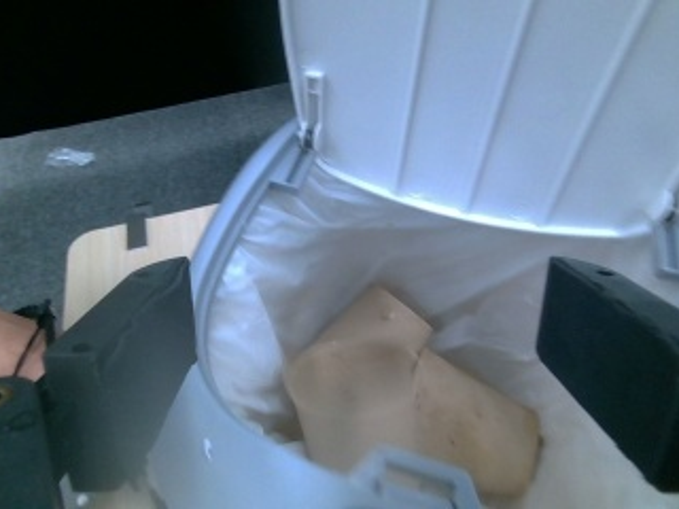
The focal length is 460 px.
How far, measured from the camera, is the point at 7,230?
4.334 feet

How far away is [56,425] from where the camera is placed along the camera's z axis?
6.1 centimetres

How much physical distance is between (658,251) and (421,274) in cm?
13.9

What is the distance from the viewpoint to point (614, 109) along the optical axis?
0.165 m

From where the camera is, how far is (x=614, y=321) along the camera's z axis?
0.074 meters

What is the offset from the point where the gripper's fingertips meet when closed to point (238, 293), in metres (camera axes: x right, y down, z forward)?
(-0.046, 0.009, 0.070)

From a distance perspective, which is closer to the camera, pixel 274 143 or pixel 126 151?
pixel 274 143

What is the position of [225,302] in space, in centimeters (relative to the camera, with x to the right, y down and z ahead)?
(-4.3, 1.8, 17.5)

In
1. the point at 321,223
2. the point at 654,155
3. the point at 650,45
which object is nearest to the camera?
the point at 650,45

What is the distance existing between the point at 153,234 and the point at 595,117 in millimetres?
430

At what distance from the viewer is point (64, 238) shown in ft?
4.274

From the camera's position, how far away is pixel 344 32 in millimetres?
174

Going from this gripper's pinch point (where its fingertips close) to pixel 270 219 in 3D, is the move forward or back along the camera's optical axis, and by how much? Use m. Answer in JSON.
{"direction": "forward", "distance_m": 0.085}

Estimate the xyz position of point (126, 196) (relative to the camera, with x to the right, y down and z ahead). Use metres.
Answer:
(-0.651, -0.178, 1.385)

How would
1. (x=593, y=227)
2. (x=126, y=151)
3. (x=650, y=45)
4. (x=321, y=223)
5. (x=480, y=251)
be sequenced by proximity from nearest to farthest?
(x=650, y=45)
(x=593, y=227)
(x=321, y=223)
(x=480, y=251)
(x=126, y=151)

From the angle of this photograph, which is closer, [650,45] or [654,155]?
[650,45]

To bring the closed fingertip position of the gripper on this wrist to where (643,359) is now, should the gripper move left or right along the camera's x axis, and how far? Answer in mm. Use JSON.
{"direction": "right", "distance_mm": 39}

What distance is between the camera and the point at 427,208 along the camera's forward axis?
0.212m

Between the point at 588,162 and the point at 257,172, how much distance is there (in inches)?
5.13

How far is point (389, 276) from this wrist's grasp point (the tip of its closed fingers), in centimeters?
19.6

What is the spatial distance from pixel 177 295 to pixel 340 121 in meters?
0.138

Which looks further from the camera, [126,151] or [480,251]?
[126,151]

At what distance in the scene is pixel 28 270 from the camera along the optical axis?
4.087ft

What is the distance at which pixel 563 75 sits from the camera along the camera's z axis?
0.534 feet

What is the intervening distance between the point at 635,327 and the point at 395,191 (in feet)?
0.496

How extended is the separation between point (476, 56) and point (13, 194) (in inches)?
64.25

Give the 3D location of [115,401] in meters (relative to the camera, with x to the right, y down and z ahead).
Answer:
(-0.031, 0.021, 0.064)
